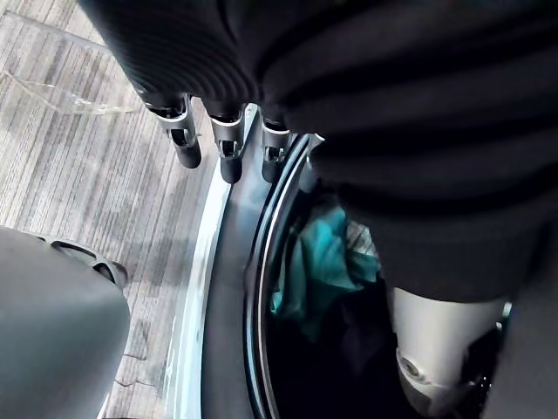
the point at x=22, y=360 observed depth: 4 inches.
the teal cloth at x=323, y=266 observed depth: 13 inches.
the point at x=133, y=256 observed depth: 21 inches.
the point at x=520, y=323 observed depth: 3 inches.
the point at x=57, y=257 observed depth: 7 inches.
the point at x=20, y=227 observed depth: 19 inches.
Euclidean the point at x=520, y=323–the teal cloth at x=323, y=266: 10 inches.
